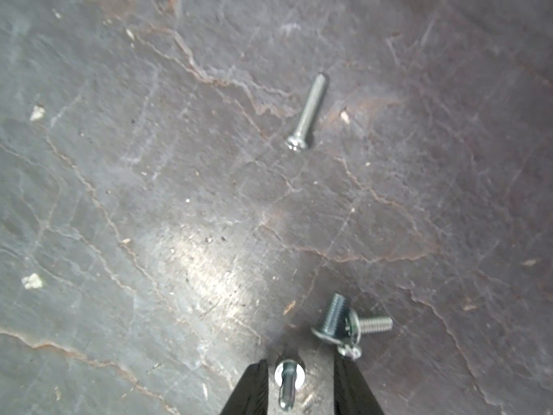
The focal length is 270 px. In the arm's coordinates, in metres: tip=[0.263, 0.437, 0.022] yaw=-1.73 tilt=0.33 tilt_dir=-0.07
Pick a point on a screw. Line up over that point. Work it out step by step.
Screw: pixel (287, 383)
Going straight down, the gripper lands at: (303, 369)
Error right in the picture ~ -0.006 m
Error up in the picture ~ -0.003 m
Picture right, in the arm's axes = (cos(yaw), sin(yaw)) = (cos(-1.73), sin(-1.73)) = (-0.159, -0.987)
Picture up, in the arm's axes = (-sin(yaw), cos(yaw)) = (0.987, -0.159)
Move = error right * picture right + error up * picture up = -0.006 * (-0.159, -0.987) + (-0.003) * (0.987, -0.159) = (-0.002, 0.006) m
New position = tip + move = (0.263, 0.437) + (-0.002, 0.006) = (0.261, 0.443) m
Length of the move = sqrt((-0.002)**2 + 0.006**2) = 0.006 m
Lined up to begin with (within 0.02 m)? 0.006 < 0.02, so yes
